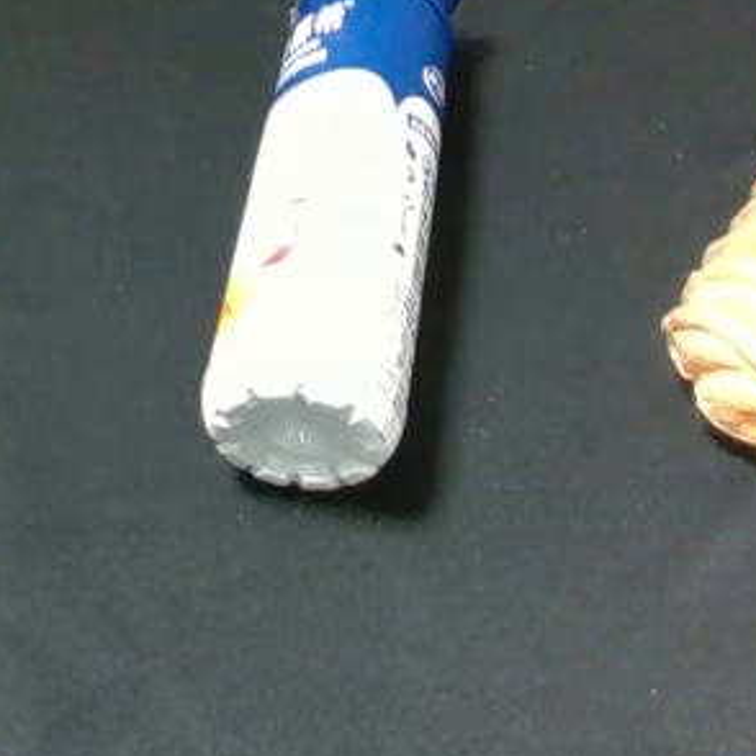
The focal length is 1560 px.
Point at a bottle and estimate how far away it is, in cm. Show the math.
Location: (333, 214)
Endpoints: (253, 172), (434, 213)
Size in pixels = sqrt((434 - 253)**2 + (213 - 172)**2) = 186 px
Real size ~ 4.9 cm
Depth = focal length * real size / size in pixels = 1560 * 4.9 / 186 = 41.1 cm
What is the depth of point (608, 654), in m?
0.383
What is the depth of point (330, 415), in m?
0.373
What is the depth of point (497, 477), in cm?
41.0
